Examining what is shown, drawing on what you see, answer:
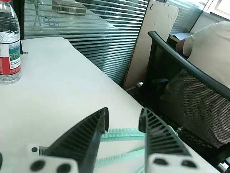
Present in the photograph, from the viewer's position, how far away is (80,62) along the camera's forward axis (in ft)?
2.062

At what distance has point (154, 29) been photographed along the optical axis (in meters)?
1.213

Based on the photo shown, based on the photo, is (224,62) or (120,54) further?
(120,54)

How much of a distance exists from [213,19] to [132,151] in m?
1.797

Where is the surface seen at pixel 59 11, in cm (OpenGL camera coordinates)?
(-25.5, 32.4, -70.2)

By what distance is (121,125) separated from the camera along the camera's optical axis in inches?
17.91

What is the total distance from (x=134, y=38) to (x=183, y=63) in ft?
2.470

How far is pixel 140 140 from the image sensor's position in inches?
17.09

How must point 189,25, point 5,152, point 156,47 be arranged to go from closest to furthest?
point 5,152, point 156,47, point 189,25

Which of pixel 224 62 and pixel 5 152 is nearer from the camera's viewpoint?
pixel 5 152

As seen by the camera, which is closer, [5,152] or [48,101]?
[5,152]

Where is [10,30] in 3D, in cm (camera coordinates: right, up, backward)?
(-24.2, 12.5, -36.1)

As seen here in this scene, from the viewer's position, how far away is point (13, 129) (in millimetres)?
343

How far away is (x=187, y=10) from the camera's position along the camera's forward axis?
56.84 inches

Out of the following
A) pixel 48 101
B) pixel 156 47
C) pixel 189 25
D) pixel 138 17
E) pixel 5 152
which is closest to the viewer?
pixel 5 152

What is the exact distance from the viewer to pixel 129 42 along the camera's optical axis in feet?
3.905

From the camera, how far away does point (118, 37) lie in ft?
3.532

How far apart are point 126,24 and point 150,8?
18.2cm

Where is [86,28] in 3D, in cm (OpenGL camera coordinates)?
(-17.1, 30.5, -85.2)

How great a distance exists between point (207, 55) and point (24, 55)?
2.376 ft

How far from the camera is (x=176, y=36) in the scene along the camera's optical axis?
1427mm

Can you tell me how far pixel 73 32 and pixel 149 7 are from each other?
20.90 inches

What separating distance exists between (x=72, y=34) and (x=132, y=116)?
54.6 centimetres
